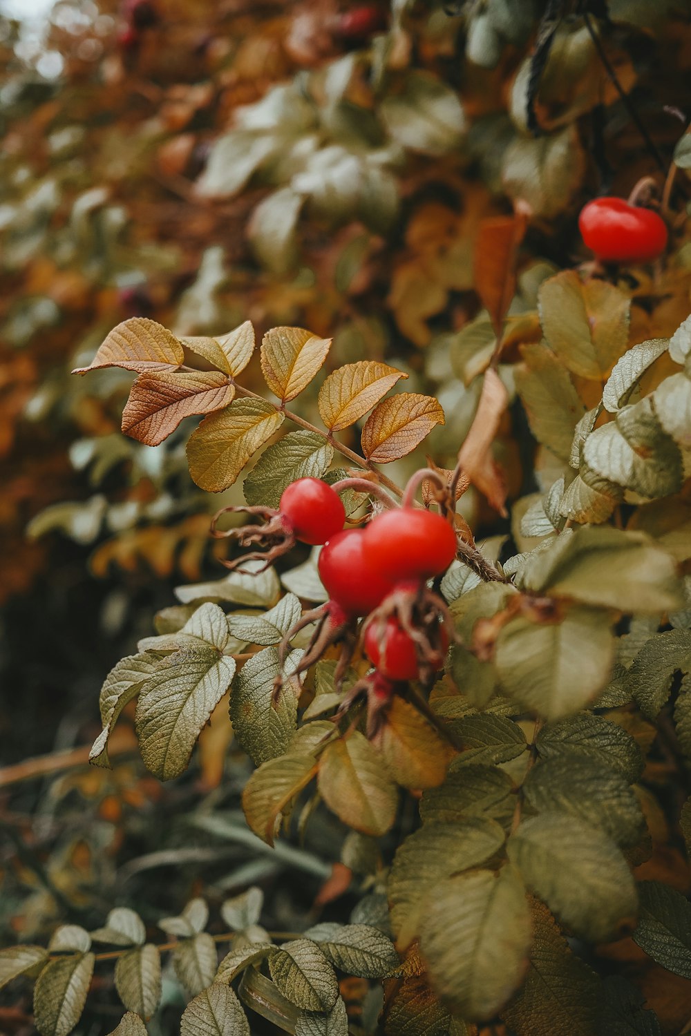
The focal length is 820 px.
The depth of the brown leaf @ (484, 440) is 19 centimetres.
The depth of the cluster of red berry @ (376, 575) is 20 centimetres.
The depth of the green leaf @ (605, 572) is 19 centimetres.
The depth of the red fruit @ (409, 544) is 19 centimetres.
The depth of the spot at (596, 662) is 18 centimetres.
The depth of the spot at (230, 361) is 25 centimetres.
